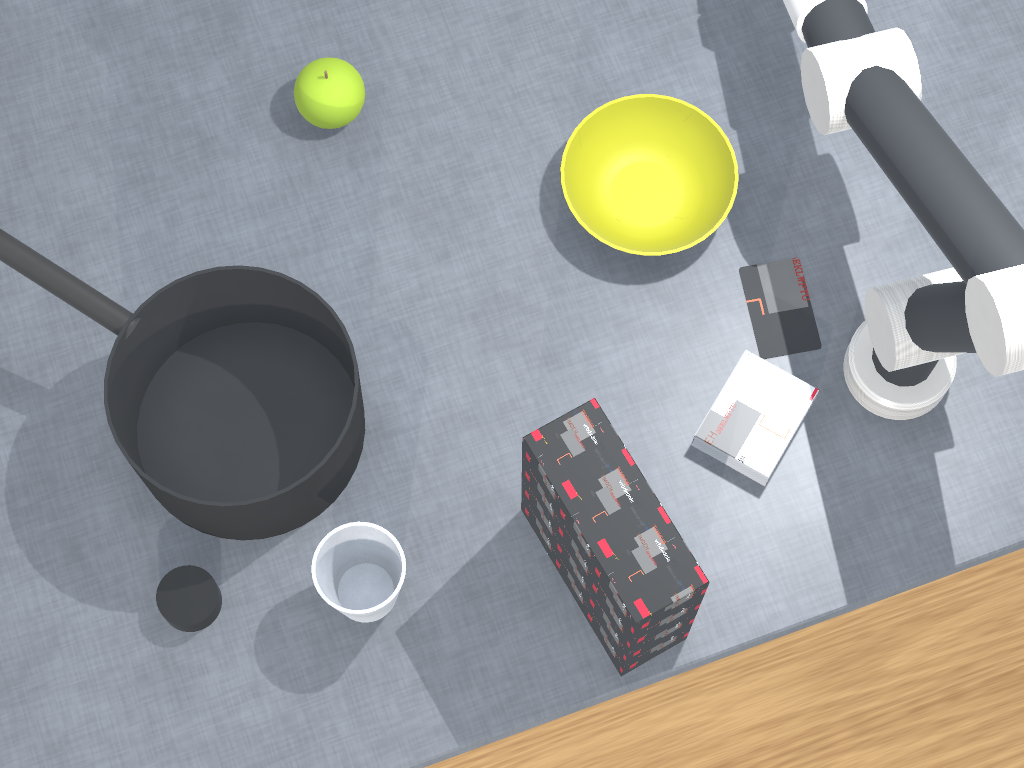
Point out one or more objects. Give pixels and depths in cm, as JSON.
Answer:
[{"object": "pot", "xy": [225, 393], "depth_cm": 164.0}, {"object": "bowl", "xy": [649, 174], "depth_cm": 170.6}]

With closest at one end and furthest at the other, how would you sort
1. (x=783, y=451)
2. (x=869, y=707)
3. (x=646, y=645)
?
(x=646, y=645), (x=783, y=451), (x=869, y=707)

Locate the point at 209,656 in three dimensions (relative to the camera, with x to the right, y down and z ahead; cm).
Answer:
(-24.4, 22.0, 157.0)

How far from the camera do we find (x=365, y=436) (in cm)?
163.1

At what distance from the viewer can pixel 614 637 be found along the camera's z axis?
1494 millimetres

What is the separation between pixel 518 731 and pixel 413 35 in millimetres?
630

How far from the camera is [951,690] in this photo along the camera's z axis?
2492 mm

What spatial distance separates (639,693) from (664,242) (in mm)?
967

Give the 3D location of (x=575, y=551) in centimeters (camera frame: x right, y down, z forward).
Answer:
(4.8, 12.6, 146.0)

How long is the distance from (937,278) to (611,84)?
0.38 metres

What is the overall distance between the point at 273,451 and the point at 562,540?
27.9 cm

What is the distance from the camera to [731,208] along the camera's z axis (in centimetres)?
170.0

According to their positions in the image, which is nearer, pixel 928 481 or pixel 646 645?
pixel 646 645

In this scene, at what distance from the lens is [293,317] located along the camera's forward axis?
1631 mm

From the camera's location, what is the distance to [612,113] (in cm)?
169.0

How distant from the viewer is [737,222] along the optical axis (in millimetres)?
1696

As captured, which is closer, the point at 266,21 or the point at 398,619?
the point at 398,619

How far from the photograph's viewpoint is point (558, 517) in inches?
57.24
